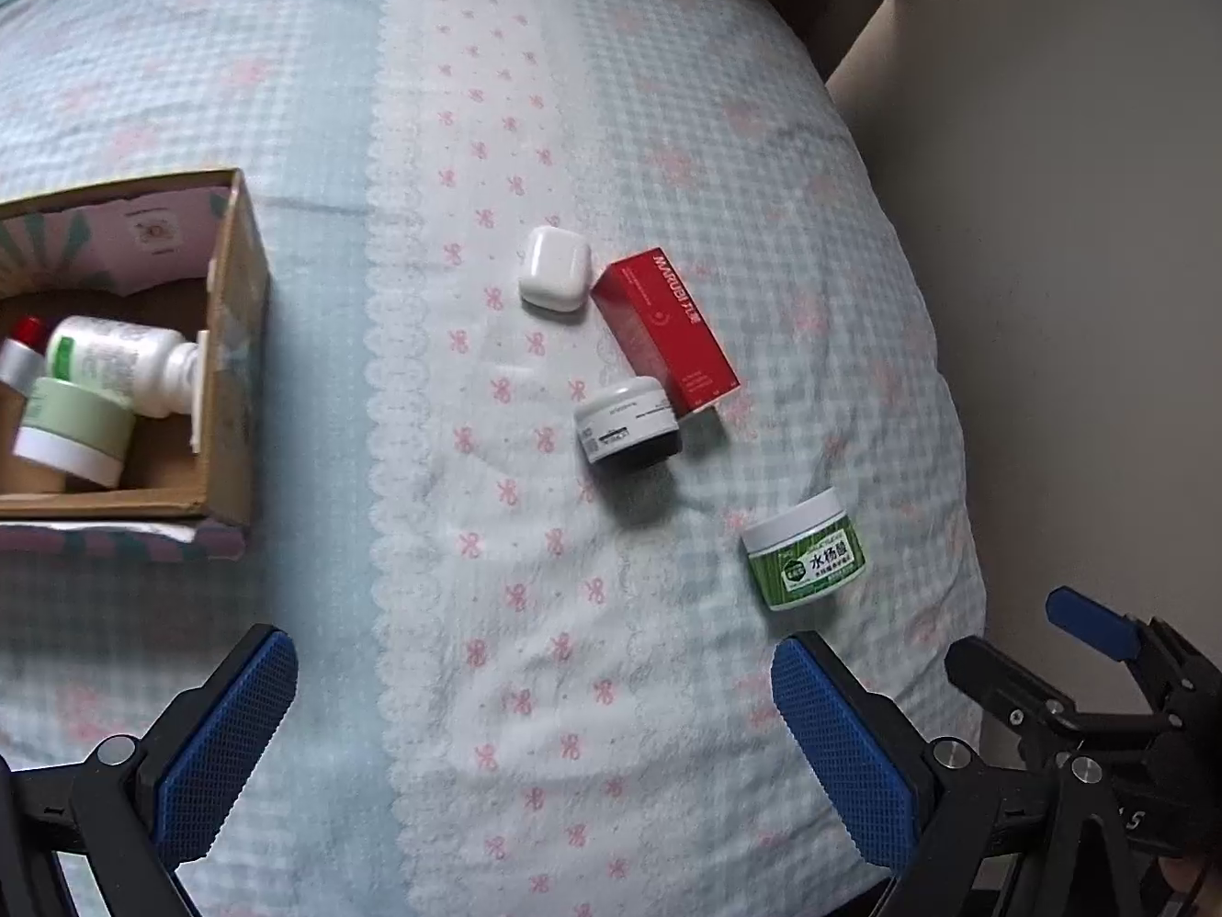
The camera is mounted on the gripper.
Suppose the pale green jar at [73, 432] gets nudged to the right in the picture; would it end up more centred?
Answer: yes
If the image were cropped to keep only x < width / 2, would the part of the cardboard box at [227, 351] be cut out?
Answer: no
